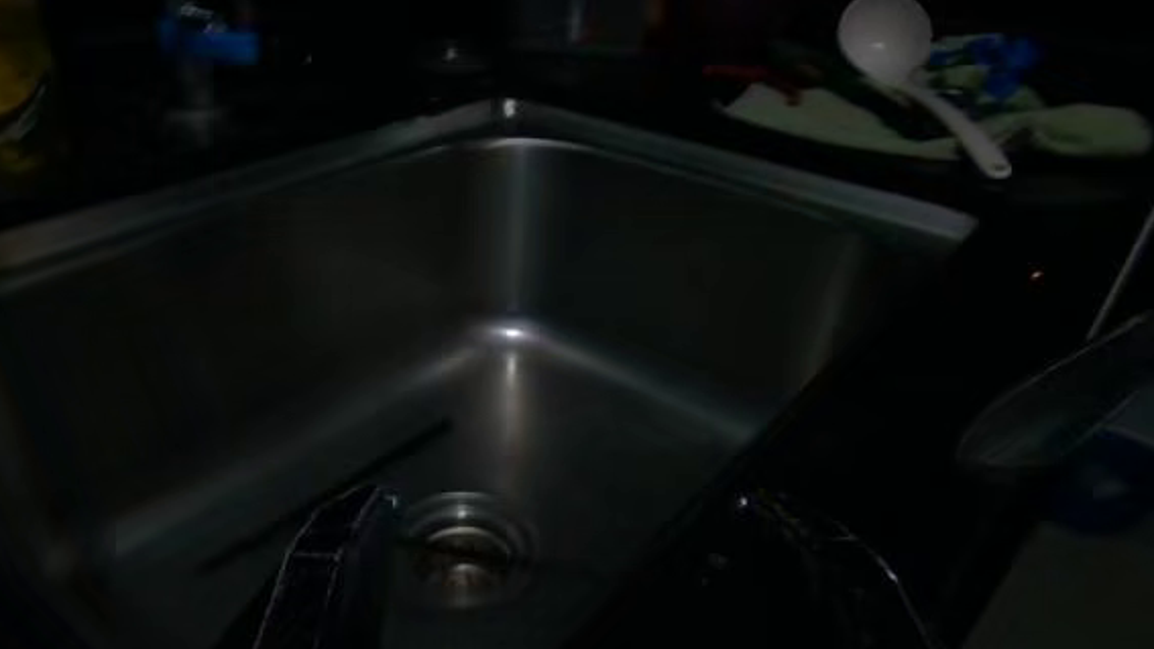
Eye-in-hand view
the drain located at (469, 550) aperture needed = 0.085 m
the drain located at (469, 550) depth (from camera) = 0.567 m
